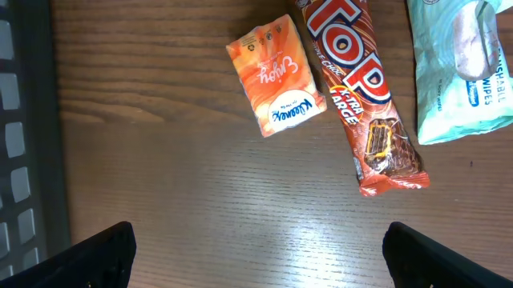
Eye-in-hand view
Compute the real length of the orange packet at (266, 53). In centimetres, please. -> The longest measurement of the orange packet at (266, 53) is around 7.4 centimetres.
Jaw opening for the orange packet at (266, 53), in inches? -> To grasp the orange packet at (266, 53), the gripper must open about 1.9 inches.
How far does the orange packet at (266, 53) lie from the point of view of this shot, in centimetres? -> The orange packet at (266, 53) sits 18.3 centimetres from the camera.
